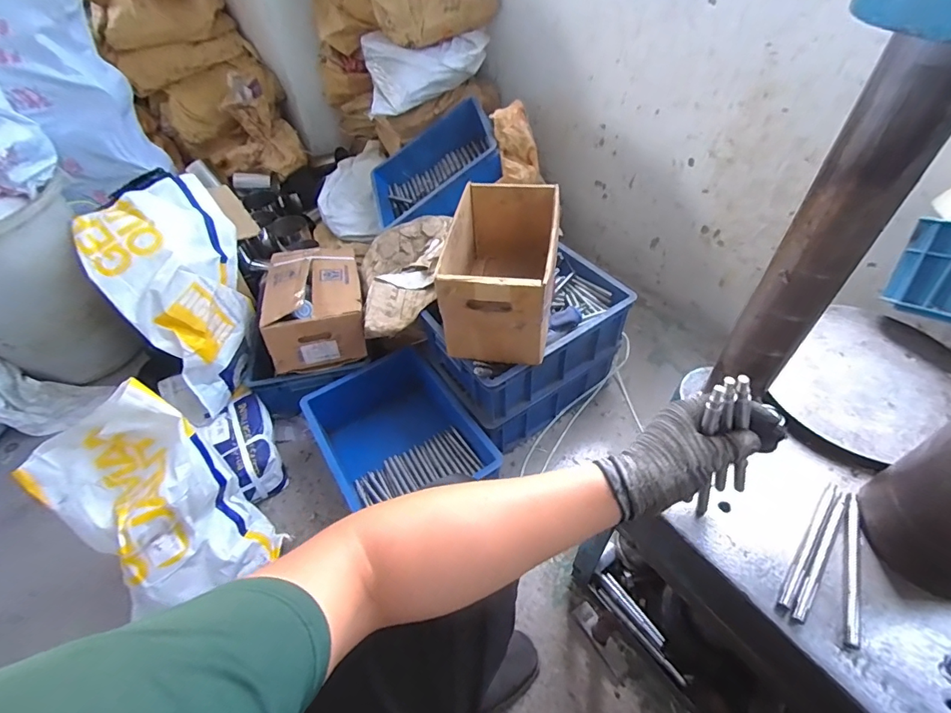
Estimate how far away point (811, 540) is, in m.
0.479
